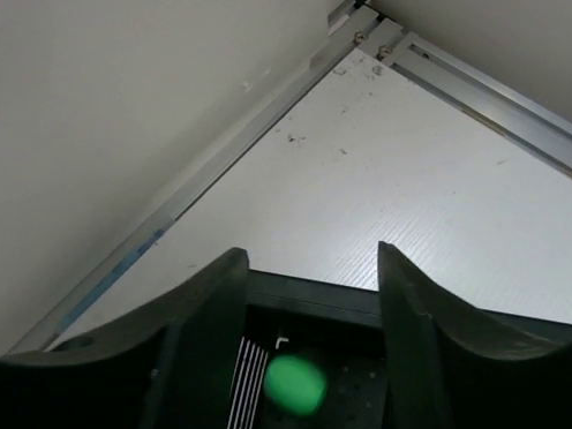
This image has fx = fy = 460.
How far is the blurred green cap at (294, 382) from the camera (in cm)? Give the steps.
Real span ≈ 3.4 cm
Edges: (288, 414), (301, 356)
Span in pixels = √((301 − 288)² + (414 − 356)²) = 59 px
Depth = focal length × real span / span in pixels = 460 × 3.4 / 59 = 26.5 cm
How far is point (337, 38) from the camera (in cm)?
44.9
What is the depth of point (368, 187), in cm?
36.5
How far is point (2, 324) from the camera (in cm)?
31.5
